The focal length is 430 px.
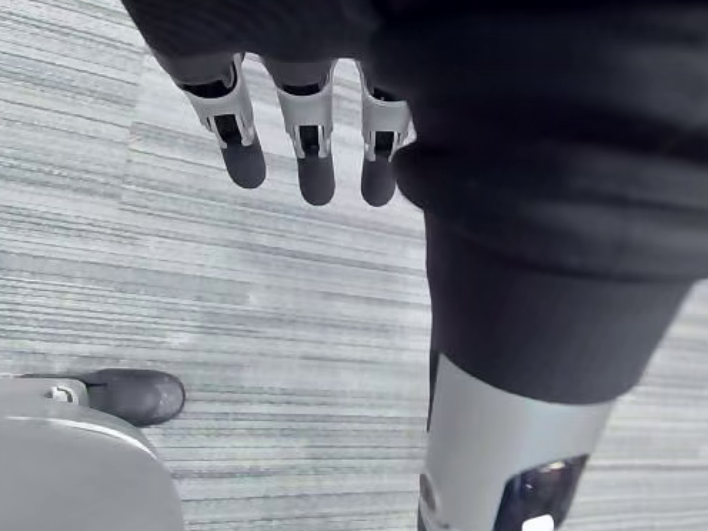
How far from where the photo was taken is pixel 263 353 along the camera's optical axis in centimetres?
56.5

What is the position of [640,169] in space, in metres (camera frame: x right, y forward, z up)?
(0.035, 0.050, 0.012)

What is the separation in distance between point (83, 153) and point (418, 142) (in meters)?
0.58

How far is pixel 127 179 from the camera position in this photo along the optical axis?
54.5cm

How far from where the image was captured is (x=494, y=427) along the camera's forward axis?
0.214 ft

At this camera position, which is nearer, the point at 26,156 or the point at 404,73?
the point at 404,73

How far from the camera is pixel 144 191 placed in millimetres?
548

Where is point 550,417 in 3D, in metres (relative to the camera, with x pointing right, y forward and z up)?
(0.030, 0.064, -0.023)

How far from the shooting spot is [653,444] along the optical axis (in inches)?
28.54

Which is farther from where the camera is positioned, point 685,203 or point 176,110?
point 176,110

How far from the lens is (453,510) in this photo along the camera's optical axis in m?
0.07

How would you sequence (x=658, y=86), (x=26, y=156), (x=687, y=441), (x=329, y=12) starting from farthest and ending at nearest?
(x=687, y=441), (x=26, y=156), (x=329, y=12), (x=658, y=86)

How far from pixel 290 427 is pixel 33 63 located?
52.4 cm

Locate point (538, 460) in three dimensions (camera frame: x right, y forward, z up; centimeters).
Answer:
(3.0, 6.9, -3.2)

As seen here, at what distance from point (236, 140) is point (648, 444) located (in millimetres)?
872

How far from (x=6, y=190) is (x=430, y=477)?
598 mm

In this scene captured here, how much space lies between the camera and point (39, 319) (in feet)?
1.68

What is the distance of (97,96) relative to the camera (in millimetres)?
545

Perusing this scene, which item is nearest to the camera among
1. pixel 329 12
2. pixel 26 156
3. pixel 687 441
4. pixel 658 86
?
pixel 658 86

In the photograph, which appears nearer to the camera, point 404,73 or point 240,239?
point 404,73

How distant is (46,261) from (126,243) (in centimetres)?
7.9

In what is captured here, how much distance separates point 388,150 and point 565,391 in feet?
0.41

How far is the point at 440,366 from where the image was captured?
0.07 m
